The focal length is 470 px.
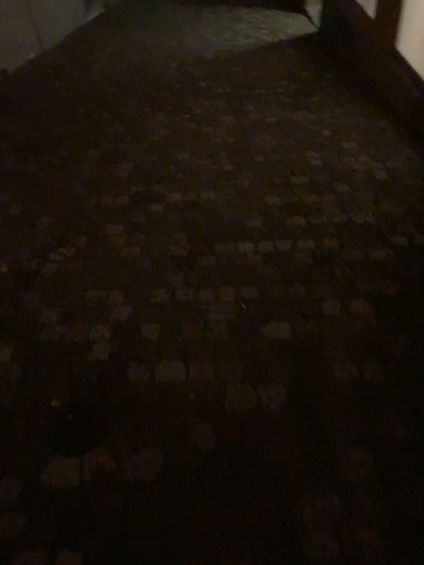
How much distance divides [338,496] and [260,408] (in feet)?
1.06

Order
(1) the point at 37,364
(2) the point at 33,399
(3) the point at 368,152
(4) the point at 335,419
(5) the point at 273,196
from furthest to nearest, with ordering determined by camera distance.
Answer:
(3) the point at 368,152, (5) the point at 273,196, (1) the point at 37,364, (2) the point at 33,399, (4) the point at 335,419

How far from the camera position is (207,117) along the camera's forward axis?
3.44 meters

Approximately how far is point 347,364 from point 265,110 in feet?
8.20

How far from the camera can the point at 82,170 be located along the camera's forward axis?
9.39ft

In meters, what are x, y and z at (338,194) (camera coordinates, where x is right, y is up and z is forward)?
(0.64, 0.42, 2.36)

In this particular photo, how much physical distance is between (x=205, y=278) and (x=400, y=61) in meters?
2.06

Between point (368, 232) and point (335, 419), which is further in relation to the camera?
point (368, 232)

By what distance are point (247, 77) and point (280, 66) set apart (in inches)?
21.4

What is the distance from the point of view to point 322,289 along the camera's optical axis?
1.79 m

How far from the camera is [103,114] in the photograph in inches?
142

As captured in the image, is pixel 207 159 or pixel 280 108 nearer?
pixel 207 159

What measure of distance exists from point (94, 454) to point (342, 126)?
266 cm

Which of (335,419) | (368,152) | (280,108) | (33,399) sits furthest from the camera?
(280,108)

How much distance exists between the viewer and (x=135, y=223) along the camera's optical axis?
7.53 feet

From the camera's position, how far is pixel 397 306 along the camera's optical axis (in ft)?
5.54

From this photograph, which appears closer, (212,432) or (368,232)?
(212,432)

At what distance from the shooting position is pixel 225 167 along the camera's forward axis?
107 inches

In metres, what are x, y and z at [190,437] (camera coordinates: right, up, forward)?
(-0.06, -0.46, 1.34)

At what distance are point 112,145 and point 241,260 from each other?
1.60 meters

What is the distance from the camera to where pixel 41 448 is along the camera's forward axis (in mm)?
1357

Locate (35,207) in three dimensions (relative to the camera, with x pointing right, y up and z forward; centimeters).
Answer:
(-94, 37, 250)

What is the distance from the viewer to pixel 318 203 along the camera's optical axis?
2293 mm
